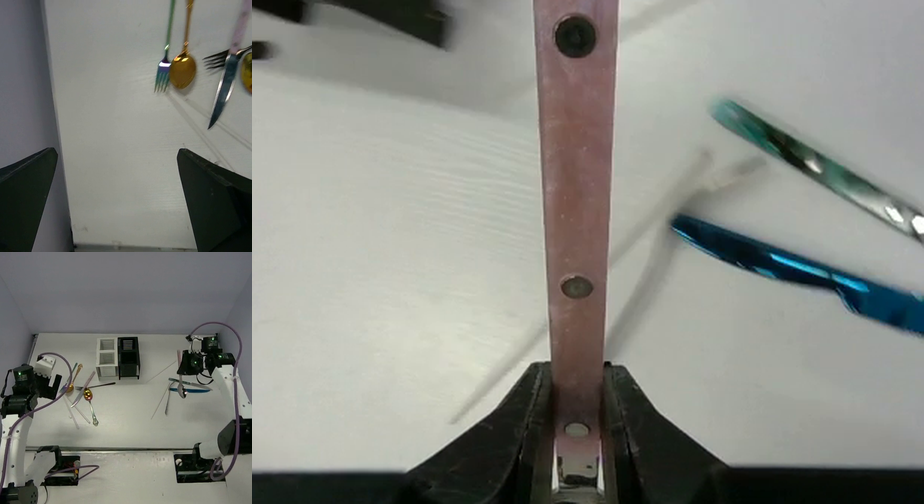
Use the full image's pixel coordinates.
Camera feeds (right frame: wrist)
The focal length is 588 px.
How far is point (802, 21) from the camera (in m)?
0.270
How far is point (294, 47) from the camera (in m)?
0.344
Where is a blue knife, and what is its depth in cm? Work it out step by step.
Pixel: (879, 298)
Opposite edges: (857, 313), (868, 280)
Size in the image = √((868 − 857)² + (313 − 280)²) = 35 px
True size ≈ 1.8 cm
Distance = focal length × true size / size in the image = 588 × 1.8 / 35 = 30.2 cm
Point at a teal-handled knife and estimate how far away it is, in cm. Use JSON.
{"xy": [849, 192], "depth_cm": 28.0}
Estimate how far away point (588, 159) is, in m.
0.095
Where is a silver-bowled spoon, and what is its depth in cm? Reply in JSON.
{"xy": [578, 176], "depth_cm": 9.7}
